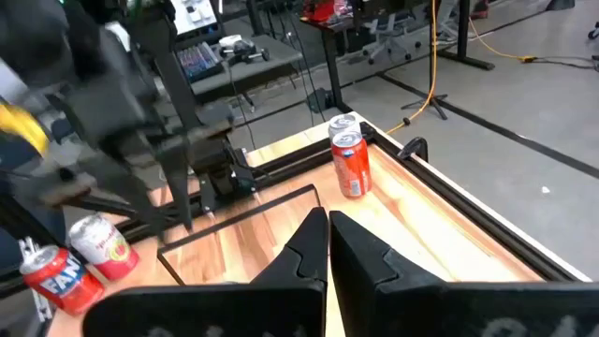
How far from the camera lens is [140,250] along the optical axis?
62.9 centimetres

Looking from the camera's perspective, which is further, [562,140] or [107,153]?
[562,140]

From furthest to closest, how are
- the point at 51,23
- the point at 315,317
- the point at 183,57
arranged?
the point at 183,57, the point at 51,23, the point at 315,317

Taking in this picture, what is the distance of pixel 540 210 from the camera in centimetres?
148.2

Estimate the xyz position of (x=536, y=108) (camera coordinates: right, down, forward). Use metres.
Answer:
(1.672, -0.434, 2.169)

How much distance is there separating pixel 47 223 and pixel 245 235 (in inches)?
15.53

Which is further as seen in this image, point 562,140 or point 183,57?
point 562,140

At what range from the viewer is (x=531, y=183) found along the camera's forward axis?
162.9 centimetres

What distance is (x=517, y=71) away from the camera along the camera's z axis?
2660 mm

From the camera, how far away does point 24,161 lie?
238.0 cm

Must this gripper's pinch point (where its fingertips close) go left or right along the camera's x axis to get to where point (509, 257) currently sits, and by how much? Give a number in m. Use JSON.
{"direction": "right", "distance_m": 0.283}

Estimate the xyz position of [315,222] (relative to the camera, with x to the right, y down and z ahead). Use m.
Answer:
(0.003, 0.016, 0.090)

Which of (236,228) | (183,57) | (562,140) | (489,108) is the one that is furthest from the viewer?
(489,108)

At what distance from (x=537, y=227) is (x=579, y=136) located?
0.866m

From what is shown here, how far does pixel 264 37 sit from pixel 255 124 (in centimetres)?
169.9

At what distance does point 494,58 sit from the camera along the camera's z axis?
2.971 m

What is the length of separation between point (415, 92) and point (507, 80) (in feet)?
2.471

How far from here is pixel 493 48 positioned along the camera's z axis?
3.173 m

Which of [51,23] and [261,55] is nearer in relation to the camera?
[51,23]

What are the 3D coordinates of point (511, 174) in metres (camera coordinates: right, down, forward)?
(1.173, 0.037, 1.711)

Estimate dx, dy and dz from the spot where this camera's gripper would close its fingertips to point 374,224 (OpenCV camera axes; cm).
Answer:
(11.4, 8.2, 43.4)

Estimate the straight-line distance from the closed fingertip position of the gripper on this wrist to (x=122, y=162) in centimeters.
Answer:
21.9

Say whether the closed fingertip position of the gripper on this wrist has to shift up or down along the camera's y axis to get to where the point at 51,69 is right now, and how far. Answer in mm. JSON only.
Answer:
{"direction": "up", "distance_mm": 87}

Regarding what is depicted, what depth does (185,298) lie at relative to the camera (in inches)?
1.34

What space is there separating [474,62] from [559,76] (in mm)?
719

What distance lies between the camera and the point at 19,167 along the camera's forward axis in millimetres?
2357

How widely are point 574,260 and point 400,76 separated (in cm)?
232.7
